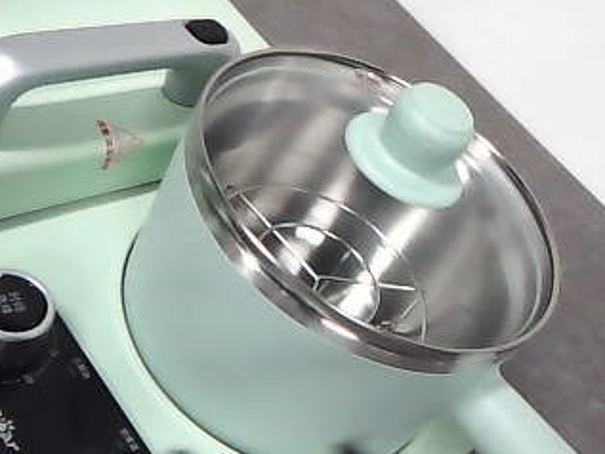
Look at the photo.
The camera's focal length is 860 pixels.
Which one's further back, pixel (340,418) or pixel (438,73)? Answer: Pixel (438,73).
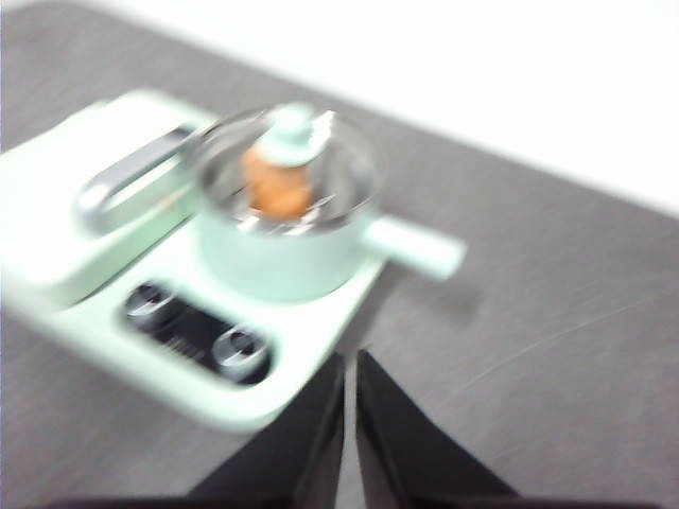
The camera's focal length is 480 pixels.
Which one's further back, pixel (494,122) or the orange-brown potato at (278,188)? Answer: Pixel (494,122).
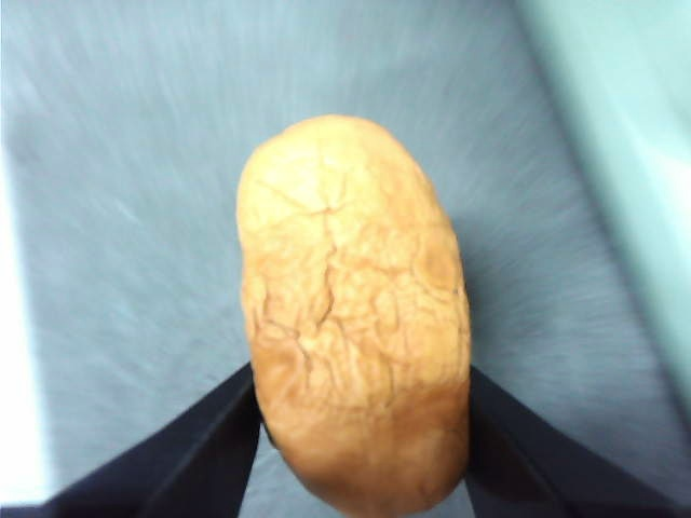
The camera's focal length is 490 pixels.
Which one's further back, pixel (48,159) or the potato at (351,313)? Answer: Pixel (48,159).
